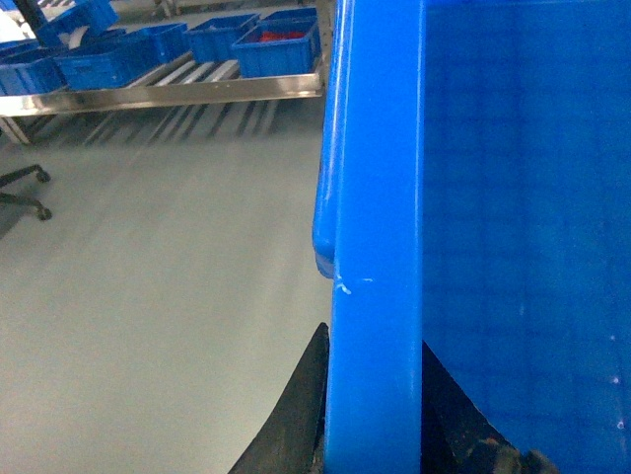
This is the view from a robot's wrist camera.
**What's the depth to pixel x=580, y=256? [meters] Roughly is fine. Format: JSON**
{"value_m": 0.21}

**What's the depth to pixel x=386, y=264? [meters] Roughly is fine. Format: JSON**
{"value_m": 0.07}

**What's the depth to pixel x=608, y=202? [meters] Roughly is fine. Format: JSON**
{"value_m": 0.22}

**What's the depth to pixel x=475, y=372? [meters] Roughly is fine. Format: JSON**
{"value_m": 0.21}

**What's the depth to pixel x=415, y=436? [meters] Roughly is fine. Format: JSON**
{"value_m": 0.06}

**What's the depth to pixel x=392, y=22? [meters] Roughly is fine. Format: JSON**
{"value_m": 0.08}

